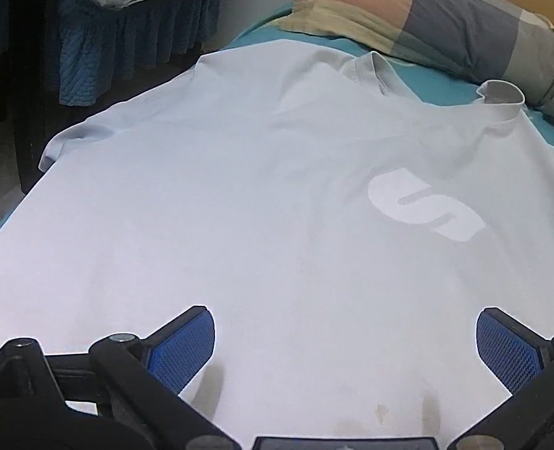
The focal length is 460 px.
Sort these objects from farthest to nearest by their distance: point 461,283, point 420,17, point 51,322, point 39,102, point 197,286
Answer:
point 39,102, point 420,17, point 461,283, point 197,286, point 51,322

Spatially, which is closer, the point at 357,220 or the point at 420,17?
the point at 357,220

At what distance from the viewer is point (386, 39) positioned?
55.6cm

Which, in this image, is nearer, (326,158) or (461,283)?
(461,283)

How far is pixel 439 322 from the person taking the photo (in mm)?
234

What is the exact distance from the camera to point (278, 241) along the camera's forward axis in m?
0.257

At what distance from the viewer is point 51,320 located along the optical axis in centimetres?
18.8

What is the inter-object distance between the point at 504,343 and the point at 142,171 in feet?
0.755

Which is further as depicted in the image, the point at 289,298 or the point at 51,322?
the point at 289,298

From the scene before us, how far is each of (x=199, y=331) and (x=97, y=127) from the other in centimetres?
24.0

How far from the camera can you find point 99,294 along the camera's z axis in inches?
8.11

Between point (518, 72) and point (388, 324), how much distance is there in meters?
0.500

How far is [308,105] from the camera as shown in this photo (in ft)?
1.219

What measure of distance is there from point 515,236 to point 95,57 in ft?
2.206

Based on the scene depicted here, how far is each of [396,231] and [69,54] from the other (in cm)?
62.6

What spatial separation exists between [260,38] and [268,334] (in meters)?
0.431

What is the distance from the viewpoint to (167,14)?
779mm

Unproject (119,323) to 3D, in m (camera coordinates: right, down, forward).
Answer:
(-0.073, 0.045, 0.198)

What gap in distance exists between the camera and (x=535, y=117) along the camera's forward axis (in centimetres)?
56.4

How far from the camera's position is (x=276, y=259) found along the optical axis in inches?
9.73

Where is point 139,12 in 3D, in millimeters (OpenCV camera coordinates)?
(-248, -359, 710)

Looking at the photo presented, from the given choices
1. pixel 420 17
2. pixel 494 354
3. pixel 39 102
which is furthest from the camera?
pixel 39 102

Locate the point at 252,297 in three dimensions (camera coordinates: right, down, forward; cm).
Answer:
(-1.2, 3.6, 22.6)
